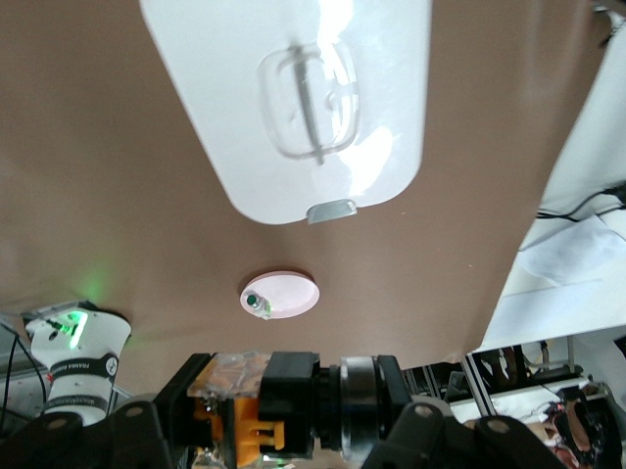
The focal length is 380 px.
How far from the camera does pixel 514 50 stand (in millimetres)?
525

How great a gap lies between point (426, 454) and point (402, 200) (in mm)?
660

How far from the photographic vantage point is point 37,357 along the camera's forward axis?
814 millimetres

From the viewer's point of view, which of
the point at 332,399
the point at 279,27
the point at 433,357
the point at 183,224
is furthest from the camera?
the point at 433,357

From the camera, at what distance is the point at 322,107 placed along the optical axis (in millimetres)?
387

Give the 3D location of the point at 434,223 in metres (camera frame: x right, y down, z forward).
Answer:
(0.252, -0.022, 0.783)

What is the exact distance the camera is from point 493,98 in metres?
0.578

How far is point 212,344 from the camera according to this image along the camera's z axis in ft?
3.456

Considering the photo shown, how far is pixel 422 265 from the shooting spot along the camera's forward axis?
2.931ft

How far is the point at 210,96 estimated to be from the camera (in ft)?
1.192

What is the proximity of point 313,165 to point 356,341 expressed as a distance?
2.721 ft

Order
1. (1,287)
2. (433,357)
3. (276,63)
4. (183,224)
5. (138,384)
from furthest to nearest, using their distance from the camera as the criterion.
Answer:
(433,357) → (138,384) → (1,287) → (183,224) → (276,63)

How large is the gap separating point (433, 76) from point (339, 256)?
16.13 inches

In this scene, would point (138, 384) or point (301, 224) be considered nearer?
point (301, 224)

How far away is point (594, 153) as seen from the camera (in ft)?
2.271

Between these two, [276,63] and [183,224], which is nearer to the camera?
[276,63]

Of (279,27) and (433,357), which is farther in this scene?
(433,357)

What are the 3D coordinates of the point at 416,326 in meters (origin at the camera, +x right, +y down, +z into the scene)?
(0.312, 0.276, 1.129)

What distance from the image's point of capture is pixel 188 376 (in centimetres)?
13.5

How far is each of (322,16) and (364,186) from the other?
20.3cm

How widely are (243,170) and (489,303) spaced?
2.991ft

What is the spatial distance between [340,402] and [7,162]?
0.652 meters

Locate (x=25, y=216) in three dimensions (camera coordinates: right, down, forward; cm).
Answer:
(-48.3, -3.0, 63.9)
